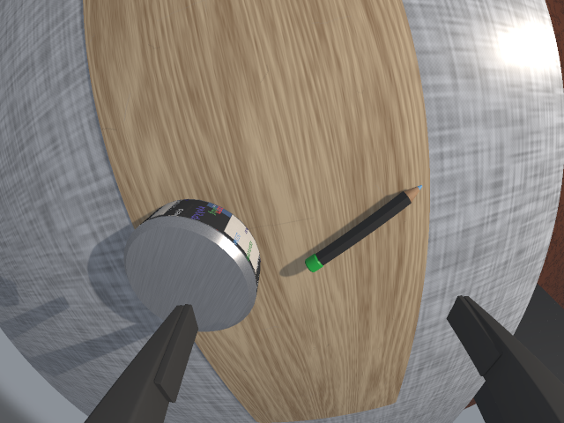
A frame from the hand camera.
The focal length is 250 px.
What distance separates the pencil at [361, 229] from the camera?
About 14.5 cm from the camera.
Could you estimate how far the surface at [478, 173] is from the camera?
Somewhere near 14.0 cm.
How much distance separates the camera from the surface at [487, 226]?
About 15.6 cm.
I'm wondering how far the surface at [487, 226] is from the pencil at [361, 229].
roughly 12.0 cm
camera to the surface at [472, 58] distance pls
Roughly 11.1 cm.
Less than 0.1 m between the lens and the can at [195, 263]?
nope
